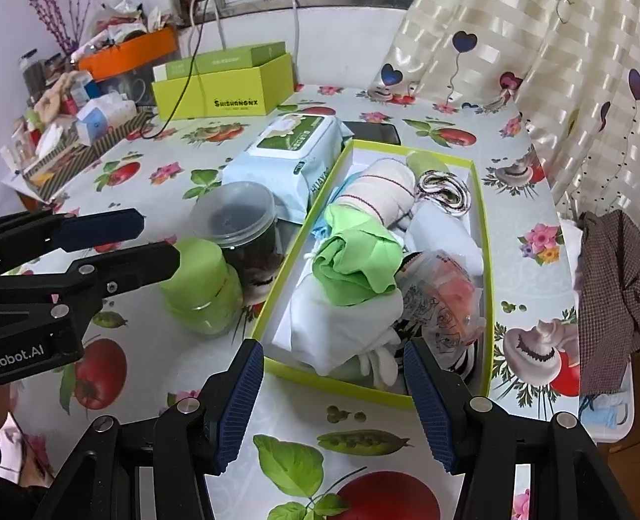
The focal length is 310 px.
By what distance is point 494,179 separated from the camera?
34.3 cm

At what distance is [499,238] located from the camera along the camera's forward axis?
277 millimetres

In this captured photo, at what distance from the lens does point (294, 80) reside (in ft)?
2.02

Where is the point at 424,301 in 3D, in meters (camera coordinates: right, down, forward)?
(0.063, 0.025, 0.177)

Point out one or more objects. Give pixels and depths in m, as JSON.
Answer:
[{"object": "bright green cloth", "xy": [358, 261], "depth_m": 0.177}, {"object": "shallow lime-green box", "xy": [485, 276], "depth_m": 0.213}]

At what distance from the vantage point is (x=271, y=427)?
0.18 m

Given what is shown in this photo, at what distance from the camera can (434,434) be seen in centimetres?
7.5

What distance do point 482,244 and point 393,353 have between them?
13.3cm

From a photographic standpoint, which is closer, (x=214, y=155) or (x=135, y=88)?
(x=214, y=155)

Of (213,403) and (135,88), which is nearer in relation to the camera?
(213,403)

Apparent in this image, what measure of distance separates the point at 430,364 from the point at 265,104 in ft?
1.73

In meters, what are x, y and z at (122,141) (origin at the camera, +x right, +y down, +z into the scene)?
(-0.420, -0.252, 0.516)

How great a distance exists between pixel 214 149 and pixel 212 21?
1.479 ft

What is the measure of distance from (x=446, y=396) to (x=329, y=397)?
0.413 feet

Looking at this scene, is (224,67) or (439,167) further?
(224,67)

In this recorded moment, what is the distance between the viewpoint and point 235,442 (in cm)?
7.5

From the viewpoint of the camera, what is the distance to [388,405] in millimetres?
179

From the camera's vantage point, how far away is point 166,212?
1.087 feet
